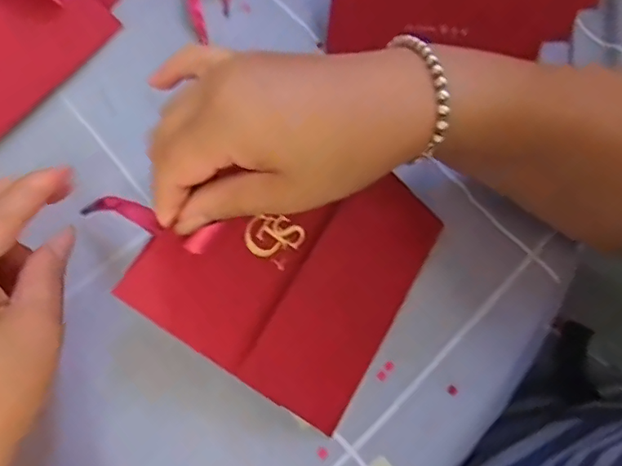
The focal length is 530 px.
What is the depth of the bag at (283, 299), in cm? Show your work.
Endpoints: (149, 240), (362, 380)
Real size ≈ 13.7 cm
Size in the image = √((362 − 149)² + (380 − 240)²) = 255 px
Depth = focal length × real size ÷ size in the image = 530 × 13.7 ÷ 255 = 28.5 cm
